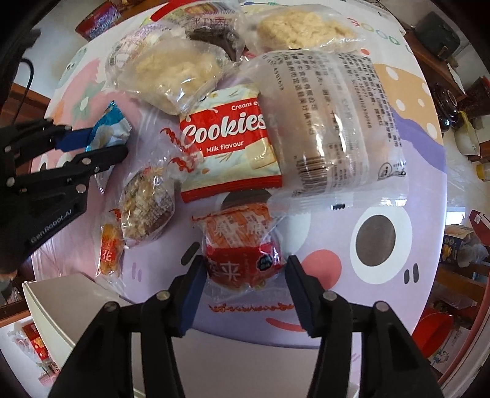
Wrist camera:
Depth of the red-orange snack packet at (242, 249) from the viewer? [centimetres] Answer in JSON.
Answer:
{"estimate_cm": 10.0}
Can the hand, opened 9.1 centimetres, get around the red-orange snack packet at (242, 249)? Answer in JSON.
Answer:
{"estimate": true}
